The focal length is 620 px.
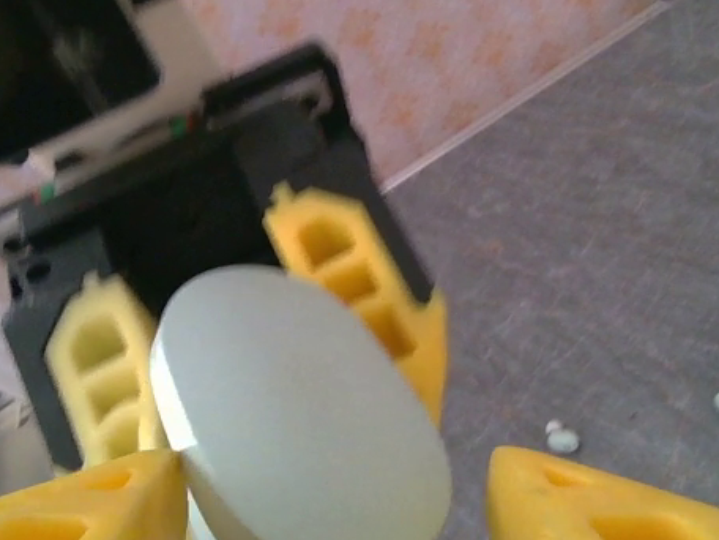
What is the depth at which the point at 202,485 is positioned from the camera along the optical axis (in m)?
0.089

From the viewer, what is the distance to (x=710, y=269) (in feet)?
1.659

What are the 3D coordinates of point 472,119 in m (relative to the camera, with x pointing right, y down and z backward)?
(0.154, -0.207, -0.842)

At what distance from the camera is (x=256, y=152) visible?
13.8 cm

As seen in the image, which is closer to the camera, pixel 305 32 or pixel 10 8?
pixel 10 8

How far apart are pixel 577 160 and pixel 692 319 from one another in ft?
0.732

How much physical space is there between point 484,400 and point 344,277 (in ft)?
1.376

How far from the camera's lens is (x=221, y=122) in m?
0.146

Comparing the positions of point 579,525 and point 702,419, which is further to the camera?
point 702,419

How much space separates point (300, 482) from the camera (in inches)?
3.64

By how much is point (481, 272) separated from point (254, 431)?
0.533 m

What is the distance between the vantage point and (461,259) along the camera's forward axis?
63.0cm

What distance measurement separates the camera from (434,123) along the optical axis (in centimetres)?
82.5

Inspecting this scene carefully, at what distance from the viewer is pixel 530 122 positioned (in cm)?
71.6

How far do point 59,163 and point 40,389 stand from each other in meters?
0.056

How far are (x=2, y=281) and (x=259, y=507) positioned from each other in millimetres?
752

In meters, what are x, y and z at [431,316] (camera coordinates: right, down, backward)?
(0.014, 0.009, -0.126)

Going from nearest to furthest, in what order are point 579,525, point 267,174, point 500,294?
point 579,525 → point 267,174 → point 500,294

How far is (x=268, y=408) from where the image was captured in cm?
9.5

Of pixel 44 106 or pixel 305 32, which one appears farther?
pixel 305 32

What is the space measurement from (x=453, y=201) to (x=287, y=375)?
610mm

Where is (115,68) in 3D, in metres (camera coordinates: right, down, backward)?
(-0.044, -0.036, -0.107)

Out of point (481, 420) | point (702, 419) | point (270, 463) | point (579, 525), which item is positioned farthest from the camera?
point (481, 420)
